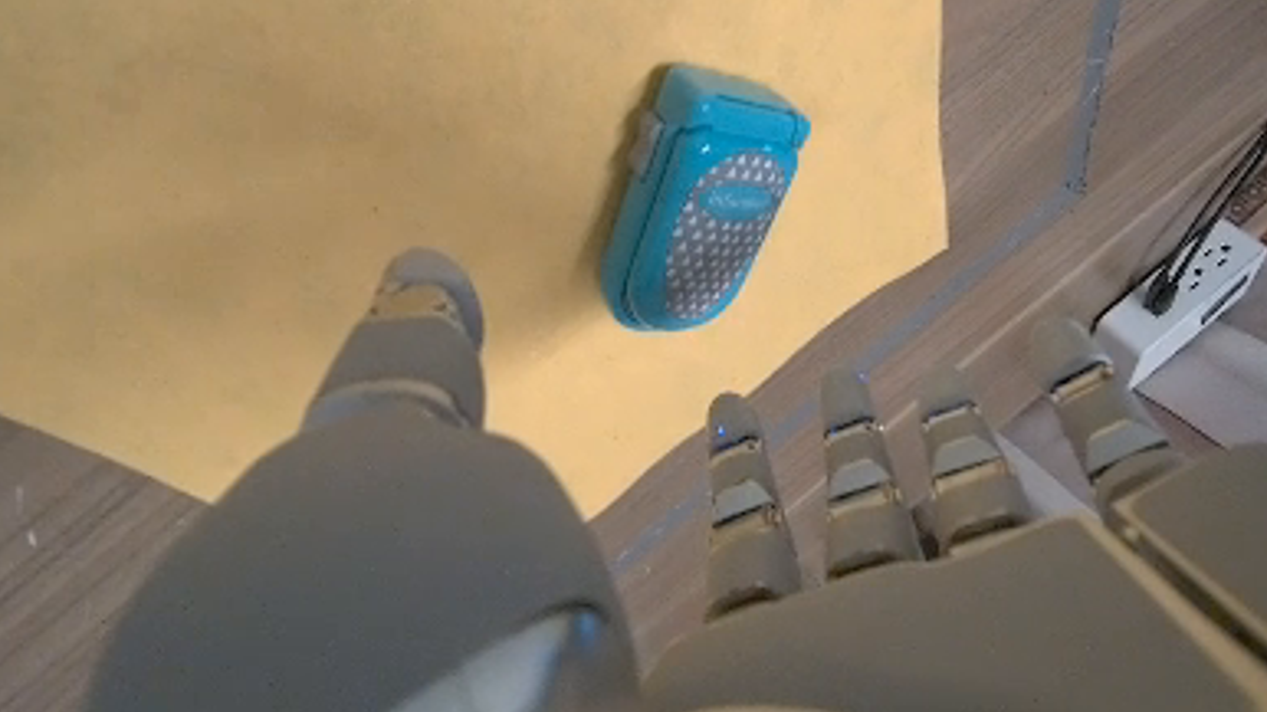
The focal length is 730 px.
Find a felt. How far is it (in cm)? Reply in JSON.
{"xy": [162, 136], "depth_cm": 16.9}
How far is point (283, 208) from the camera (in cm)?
19.5
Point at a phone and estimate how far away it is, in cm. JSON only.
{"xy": [704, 191], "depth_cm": 24.1}
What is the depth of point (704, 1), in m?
0.224
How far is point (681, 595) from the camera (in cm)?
48.9
